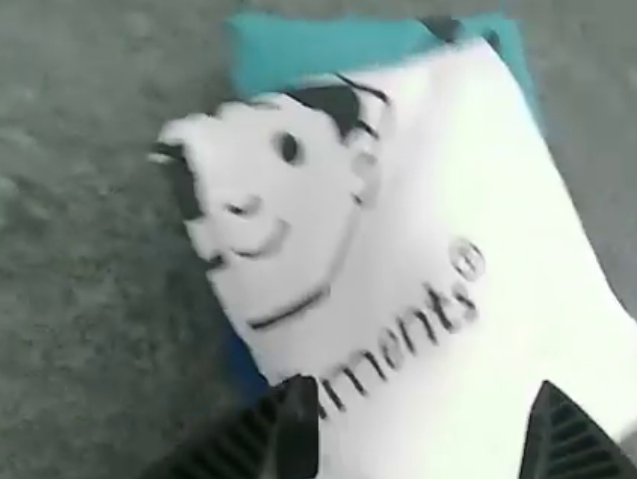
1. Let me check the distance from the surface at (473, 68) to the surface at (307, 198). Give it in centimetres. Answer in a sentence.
The vector from the surface at (473, 68) to the surface at (307, 198) has a length of 9.5 cm.
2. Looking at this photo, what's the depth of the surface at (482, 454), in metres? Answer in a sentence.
The surface at (482, 454) sits 0.223 m from the camera.
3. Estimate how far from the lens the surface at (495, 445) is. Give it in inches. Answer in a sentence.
Relative to the camera, the surface at (495, 445) sits at a depth of 8.9 in.
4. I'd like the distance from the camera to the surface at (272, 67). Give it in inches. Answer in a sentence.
Measured from the camera, the surface at (272, 67) is 10.8 in away.
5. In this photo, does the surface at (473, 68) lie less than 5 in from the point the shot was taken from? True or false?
False
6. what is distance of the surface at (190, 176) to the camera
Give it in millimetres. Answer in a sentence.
The camera is separated from the surface at (190, 176) by 220 mm.
